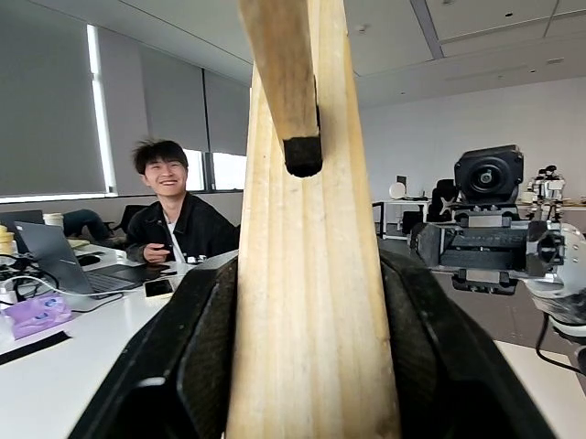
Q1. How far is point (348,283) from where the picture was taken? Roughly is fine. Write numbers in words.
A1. three inches

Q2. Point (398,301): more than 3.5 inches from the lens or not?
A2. nope

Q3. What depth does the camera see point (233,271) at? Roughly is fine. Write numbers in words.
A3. three inches

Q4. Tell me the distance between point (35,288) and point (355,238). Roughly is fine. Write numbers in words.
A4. forty-five inches

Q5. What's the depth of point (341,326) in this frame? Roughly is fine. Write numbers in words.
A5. three inches

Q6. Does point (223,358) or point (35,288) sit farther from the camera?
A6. point (35,288)

